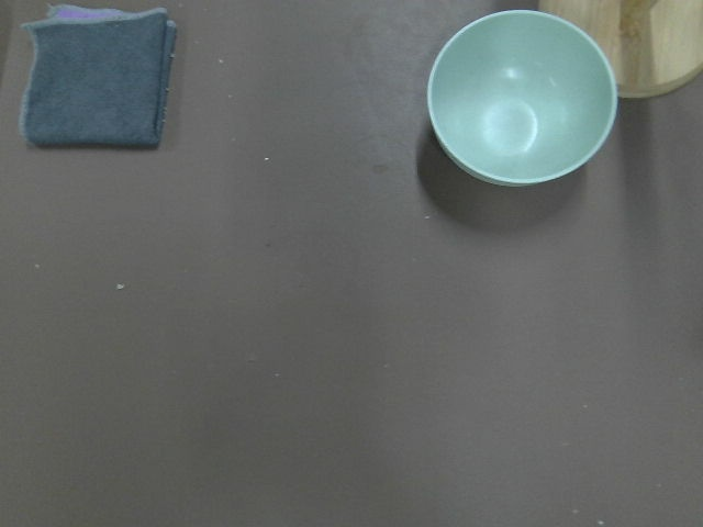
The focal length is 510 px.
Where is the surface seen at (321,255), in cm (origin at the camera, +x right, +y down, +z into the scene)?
(-2.6, -0.5, 41.6)

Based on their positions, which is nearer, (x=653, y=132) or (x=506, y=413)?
(x=506, y=413)

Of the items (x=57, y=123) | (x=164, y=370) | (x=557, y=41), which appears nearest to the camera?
(x=557, y=41)

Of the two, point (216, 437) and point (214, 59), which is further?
point (214, 59)

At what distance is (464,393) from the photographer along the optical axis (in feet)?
1.279

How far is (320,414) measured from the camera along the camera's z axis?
396 mm

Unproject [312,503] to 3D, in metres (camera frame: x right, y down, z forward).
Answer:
(-0.031, 0.184, 0.385)

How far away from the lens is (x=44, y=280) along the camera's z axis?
1.412ft

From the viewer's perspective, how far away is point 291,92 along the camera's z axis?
1.443ft

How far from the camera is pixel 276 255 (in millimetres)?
419

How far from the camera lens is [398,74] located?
0.435m

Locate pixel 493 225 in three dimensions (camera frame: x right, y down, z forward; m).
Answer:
(0.113, -0.029, 0.408)

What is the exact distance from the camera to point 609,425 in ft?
1.242

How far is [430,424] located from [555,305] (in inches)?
5.26

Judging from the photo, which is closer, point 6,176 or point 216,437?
point 216,437

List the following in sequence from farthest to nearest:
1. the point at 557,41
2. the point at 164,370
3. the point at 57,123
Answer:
the point at 57,123 > the point at 164,370 > the point at 557,41

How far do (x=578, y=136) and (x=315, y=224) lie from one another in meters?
0.214

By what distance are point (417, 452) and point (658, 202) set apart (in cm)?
27.2

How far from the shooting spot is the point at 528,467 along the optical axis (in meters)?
0.378

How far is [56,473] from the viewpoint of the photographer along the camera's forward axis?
15.85 inches

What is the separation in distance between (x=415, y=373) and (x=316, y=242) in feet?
0.432

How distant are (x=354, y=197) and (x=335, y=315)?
0.325 feet

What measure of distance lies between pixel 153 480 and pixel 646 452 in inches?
14.75
